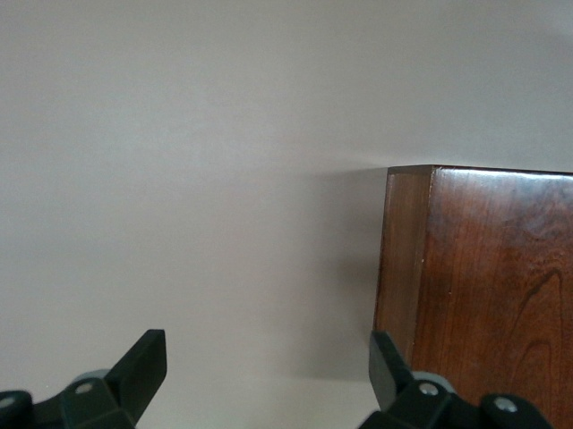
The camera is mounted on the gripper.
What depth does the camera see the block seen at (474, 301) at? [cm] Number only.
42
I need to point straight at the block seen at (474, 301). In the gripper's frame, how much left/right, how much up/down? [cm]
right: 23 and down: 6
